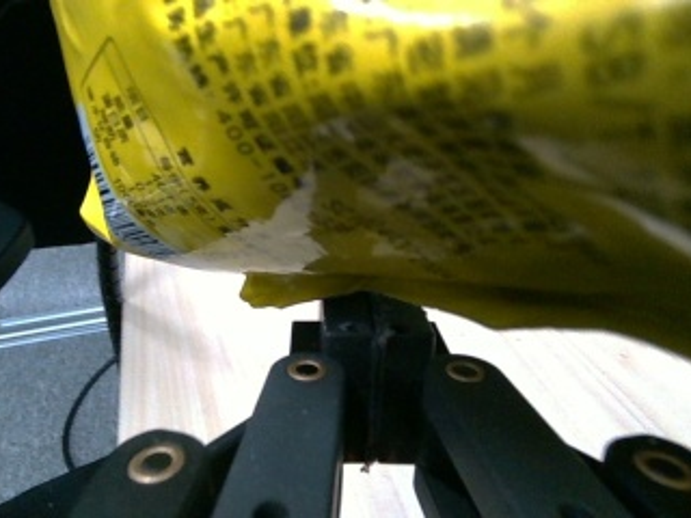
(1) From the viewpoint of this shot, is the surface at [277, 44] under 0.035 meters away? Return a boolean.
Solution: False
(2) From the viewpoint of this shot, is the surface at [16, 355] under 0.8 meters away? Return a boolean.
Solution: False
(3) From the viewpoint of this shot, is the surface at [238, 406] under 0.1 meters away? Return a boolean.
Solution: False
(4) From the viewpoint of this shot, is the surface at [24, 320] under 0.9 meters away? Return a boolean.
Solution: False
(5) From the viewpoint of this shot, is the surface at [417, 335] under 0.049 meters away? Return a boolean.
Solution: False
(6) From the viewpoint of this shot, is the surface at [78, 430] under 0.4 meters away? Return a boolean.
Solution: False
